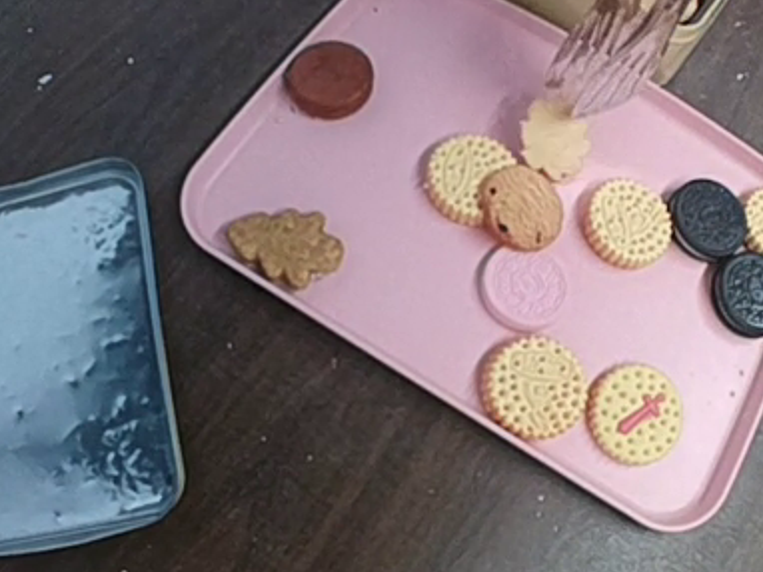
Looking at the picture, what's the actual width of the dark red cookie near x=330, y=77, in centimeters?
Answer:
4.6 centimeters
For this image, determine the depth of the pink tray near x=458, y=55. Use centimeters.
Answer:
35.5 centimeters
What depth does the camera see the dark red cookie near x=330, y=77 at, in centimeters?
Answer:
33.2 centimeters
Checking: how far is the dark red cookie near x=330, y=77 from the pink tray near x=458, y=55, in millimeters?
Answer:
77 millimeters
